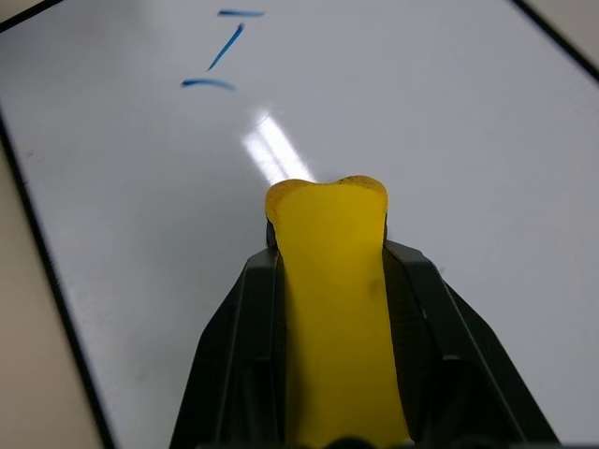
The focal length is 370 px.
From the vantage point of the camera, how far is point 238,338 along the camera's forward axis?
0.211 ft

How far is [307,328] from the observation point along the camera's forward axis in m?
0.08

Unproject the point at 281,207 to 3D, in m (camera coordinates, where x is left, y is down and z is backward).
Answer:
(0.004, -0.004, -0.098)

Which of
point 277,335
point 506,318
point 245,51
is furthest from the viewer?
point 245,51

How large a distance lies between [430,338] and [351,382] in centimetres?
2.5

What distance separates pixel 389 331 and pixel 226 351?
4.1 cm

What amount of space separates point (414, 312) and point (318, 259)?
2.8 cm

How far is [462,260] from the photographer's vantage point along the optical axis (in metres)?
0.12

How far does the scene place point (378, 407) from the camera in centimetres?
8.0

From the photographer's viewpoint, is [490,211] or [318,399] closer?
[318,399]

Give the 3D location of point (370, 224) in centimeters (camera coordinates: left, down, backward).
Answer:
(-2.0, 0.0, -9.7)

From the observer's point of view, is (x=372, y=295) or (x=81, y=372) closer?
(x=372, y=295)

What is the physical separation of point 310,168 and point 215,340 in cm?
8.1

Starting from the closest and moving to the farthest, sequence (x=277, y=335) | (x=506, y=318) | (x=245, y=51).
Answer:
1. (x=277, y=335)
2. (x=506, y=318)
3. (x=245, y=51)

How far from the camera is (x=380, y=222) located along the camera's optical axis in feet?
0.32

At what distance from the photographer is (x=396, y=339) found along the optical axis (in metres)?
0.08

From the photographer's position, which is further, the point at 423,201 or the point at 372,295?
the point at 423,201

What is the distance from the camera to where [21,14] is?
0.16 m

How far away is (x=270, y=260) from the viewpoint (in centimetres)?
8.7

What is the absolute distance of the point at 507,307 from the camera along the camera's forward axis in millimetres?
116

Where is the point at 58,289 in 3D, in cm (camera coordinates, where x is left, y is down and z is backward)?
(8.2, 2.3, -12.7)

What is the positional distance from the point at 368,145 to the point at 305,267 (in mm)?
63

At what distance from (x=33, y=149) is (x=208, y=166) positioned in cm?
7.1
